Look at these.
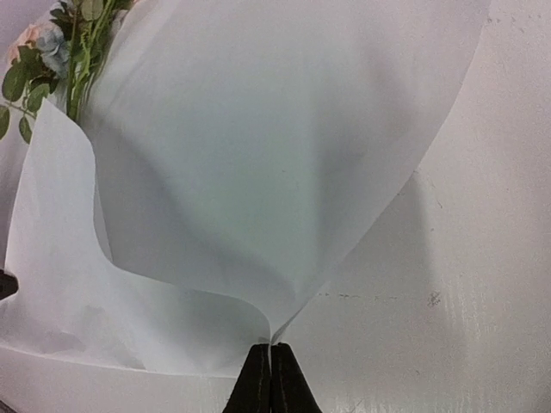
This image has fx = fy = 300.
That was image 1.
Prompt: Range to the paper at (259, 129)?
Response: 164 millimeters

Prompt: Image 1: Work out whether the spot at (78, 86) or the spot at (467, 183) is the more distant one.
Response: the spot at (78, 86)

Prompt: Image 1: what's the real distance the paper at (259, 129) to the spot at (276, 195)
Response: 41 millimeters

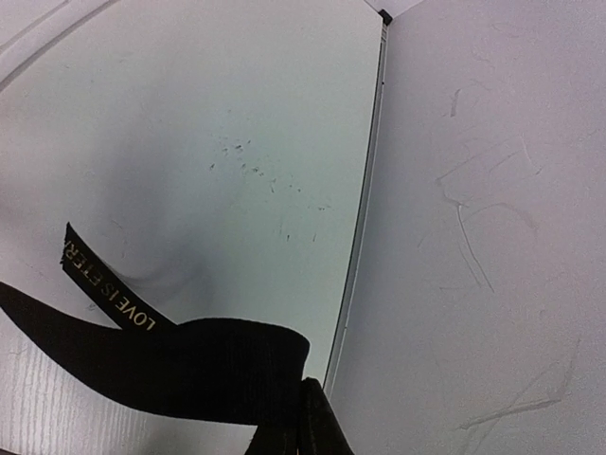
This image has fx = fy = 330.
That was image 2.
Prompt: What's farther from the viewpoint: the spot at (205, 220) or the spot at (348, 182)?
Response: the spot at (348, 182)

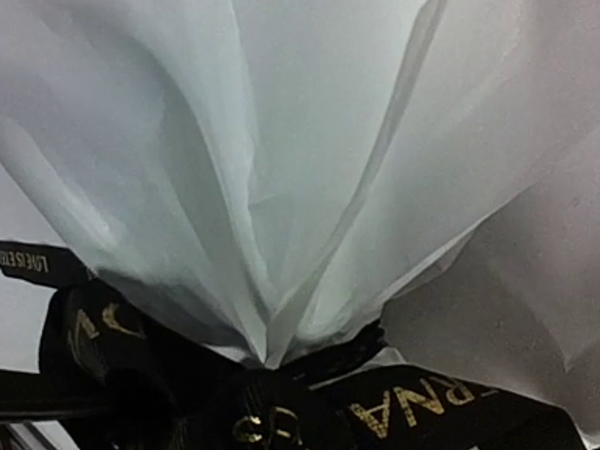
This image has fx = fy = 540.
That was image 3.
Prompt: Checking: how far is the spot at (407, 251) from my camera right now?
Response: 112 millimeters

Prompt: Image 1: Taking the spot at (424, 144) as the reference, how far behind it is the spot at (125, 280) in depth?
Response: 42 millimeters

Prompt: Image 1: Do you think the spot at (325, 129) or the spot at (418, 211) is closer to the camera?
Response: the spot at (418, 211)

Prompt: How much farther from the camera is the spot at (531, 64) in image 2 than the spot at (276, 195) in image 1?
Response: 117 millimeters

